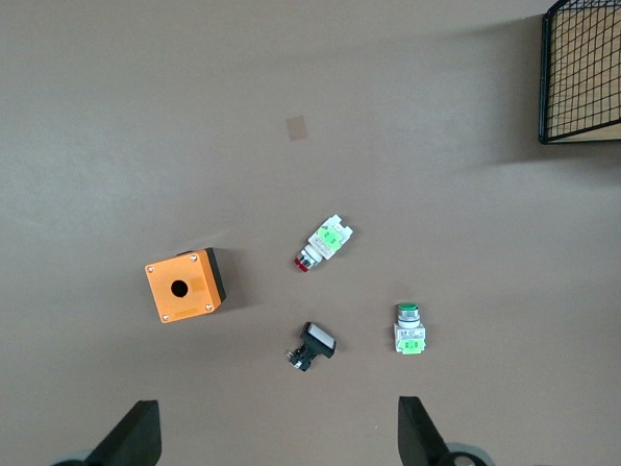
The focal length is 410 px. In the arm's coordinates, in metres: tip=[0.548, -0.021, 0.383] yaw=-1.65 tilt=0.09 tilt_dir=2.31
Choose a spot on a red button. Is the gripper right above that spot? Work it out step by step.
Red button: pixel (322, 243)
Spot straight below the gripper: (316, 260)
Offset right in the image: about 0.007 m
Offset up in the image: about 0.022 m
Image right, in the arm's axes = (cos(yaw), sin(yaw)) = (cos(-1.65), sin(-1.65)) = (-0.079, -0.997)
Image up, in the arm's axes = (-sin(yaw), cos(yaw)) = (0.997, -0.079)
Move = offset right * image right + offset up * image up = 0.007 * (-0.079, -0.997) + 0.022 * (0.997, -0.079) = (0.021, -0.009) m
Goal = tip + move = (0.548, -0.021) + (0.021, -0.009) = (0.569, -0.030) m
Length of the move = sqrt(0.021^2 + (-0.009)^2) = 0.023 m
Lined up (within 0.02 m)? 0.023 >= 0.02, so no
